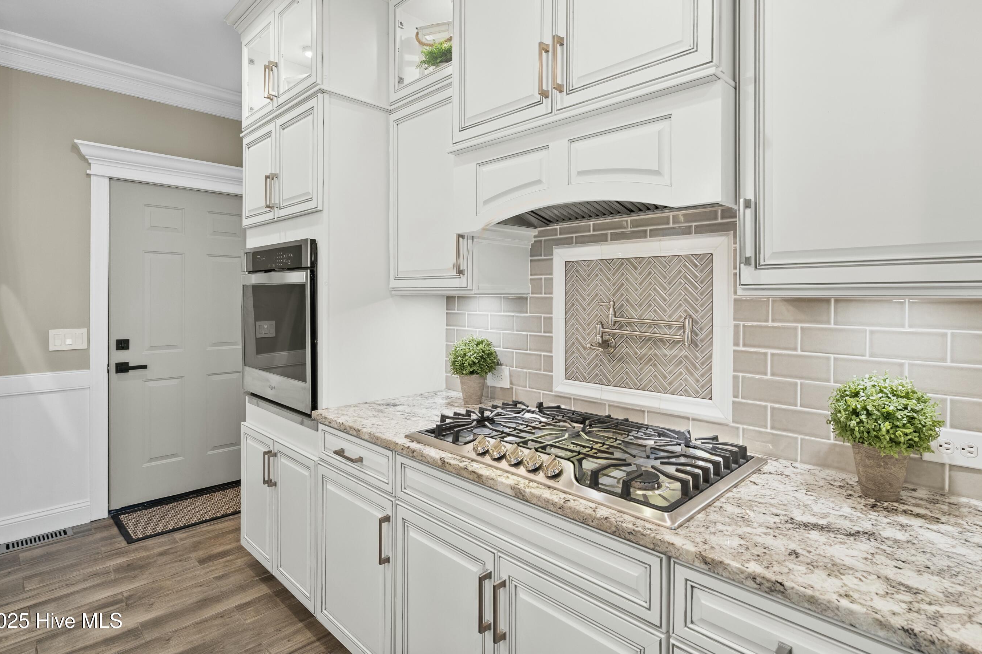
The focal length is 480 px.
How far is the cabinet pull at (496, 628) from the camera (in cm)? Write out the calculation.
Opposite edges: (500, 580), (499, 642)
Physical size ≈ 15.4 cm
Size in pixels = √((500 − 499)² + (642 − 580)²) = 62 px
Distance = focal length × physical size / size in pixels = 480 × 15.4 / 62 = 119.2 cm
